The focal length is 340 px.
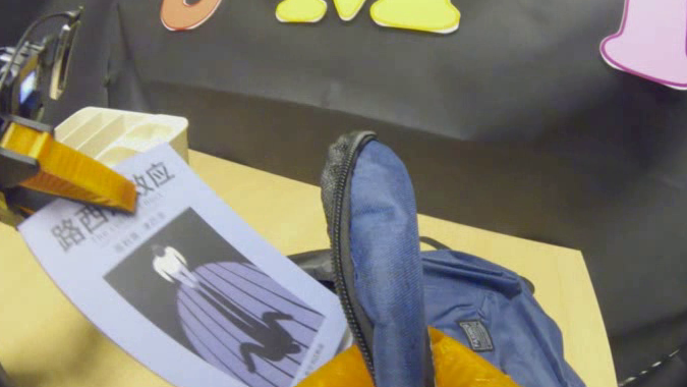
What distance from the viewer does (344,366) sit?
0.350 feet

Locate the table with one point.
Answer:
(65, 385)

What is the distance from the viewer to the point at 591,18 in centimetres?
30.4

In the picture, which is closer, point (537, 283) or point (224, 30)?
point (537, 283)

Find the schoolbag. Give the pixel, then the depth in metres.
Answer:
(508,325), 0.286 metres

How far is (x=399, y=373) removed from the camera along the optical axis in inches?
3.68

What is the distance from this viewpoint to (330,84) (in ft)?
1.852

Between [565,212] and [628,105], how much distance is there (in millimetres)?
225

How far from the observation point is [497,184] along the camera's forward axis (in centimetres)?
49.2

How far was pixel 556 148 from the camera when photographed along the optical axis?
41.4cm

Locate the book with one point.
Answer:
[208, 294]

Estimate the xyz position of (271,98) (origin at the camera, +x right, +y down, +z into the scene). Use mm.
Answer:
(-148, -213, 634)

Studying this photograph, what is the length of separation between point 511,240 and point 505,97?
0.278 metres

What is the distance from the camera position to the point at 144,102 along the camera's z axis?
820 mm

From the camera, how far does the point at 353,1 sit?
491 mm

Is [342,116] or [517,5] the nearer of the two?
[517,5]

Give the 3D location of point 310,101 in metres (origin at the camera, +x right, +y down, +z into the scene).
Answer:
(-0.063, -0.191, 0.594)

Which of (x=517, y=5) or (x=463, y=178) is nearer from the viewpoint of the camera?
(x=517, y=5)

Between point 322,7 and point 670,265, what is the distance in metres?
0.811

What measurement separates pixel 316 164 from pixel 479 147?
312 millimetres
